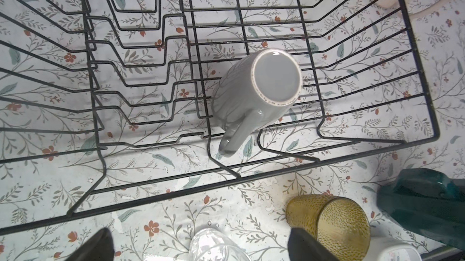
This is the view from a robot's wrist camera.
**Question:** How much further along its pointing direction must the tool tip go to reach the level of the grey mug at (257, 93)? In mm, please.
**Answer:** 105 millimeters

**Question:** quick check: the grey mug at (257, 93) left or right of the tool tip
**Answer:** Right

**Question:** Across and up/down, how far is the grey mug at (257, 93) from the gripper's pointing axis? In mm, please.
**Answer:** 45 millimeters right, 37 millimeters up

